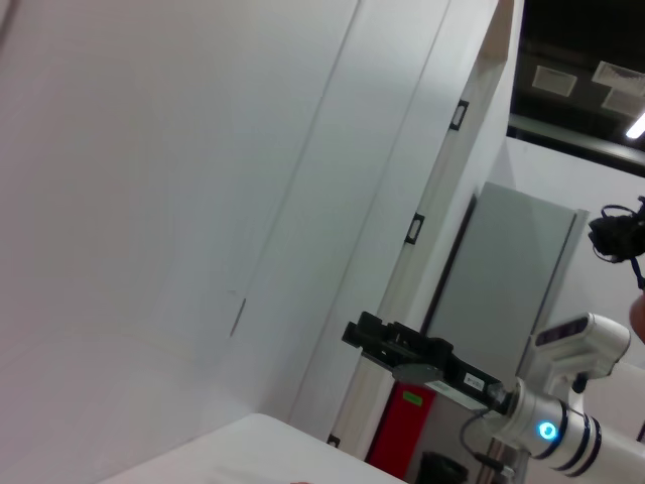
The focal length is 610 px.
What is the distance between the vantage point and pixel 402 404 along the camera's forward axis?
2.56 metres

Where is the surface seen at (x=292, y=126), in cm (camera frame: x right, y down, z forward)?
(-2.2, -11.3, 58.8)

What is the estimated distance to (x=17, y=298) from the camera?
0.34m

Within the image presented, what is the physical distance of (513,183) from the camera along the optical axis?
9.532 ft

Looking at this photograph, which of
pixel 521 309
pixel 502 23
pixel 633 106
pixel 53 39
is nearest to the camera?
pixel 53 39

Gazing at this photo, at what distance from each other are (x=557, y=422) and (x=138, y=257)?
0.52 meters

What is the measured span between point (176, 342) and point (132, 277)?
0.11 meters

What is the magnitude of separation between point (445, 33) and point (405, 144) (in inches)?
7.37

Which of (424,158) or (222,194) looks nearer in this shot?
(222,194)

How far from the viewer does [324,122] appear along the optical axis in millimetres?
662

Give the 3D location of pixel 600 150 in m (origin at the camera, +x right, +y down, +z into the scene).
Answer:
(1.671, -0.553, 3.645)

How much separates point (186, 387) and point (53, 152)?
0.32 meters

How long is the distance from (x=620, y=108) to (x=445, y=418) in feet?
6.91

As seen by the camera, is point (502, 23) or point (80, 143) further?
point (502, 23)

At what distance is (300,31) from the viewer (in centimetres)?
53.5

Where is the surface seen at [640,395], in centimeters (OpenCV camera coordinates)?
(111.9, 52.1, 213.7)

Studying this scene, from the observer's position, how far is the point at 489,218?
259.6 cm

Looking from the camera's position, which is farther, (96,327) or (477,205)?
(477,205)

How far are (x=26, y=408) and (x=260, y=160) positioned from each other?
0.896ft

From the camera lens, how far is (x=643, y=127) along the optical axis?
353.8cm

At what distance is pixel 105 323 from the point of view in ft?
1.37

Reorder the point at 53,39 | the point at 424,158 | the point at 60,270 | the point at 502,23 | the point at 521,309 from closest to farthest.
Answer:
the point at 53,39, the point at 60,270, the point at 424,158, the point at 502,23, the point at 521,309

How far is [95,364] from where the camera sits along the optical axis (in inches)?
16.79
